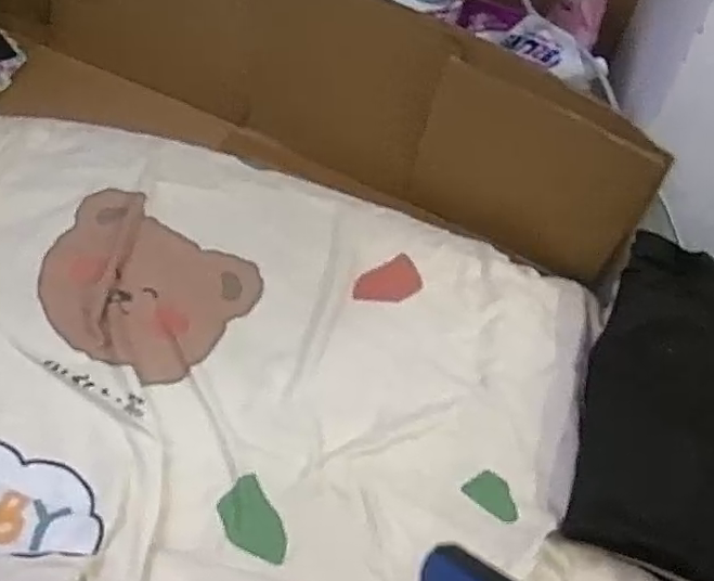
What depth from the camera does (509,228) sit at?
2.804ft

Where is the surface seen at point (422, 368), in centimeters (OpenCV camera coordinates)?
(6.2, 7.1, 74.1)

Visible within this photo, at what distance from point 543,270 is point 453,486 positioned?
302mm

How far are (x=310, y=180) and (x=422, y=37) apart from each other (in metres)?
0.214

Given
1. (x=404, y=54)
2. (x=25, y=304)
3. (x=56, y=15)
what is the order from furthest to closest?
1. (x=56, y=15)
2. (x=404, y=54)
3. (x=25, y=304)

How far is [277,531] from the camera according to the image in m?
0.601

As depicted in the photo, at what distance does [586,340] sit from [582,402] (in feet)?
0.307

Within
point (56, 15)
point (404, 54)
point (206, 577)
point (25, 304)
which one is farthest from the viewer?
point (56, 15)

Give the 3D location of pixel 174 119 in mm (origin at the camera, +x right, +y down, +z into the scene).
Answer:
(-211, -205, 912)

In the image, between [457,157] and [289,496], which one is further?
[457,157]

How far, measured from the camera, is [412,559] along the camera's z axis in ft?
2.009

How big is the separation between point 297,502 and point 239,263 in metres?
0.252

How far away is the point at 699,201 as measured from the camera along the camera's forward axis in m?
0.765

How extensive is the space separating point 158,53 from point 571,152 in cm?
49.1

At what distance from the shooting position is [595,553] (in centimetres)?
65.0

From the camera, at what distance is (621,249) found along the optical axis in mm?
815

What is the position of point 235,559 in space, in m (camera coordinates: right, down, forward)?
(-0.088, 0.205, 0.575)

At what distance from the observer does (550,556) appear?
0.637m

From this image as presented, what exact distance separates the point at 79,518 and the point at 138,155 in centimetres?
41.9

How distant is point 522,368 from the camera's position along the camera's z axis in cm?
76.4

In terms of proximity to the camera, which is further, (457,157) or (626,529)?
(457,157)

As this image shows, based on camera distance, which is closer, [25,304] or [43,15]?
[25,304]

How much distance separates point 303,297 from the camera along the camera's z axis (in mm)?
760
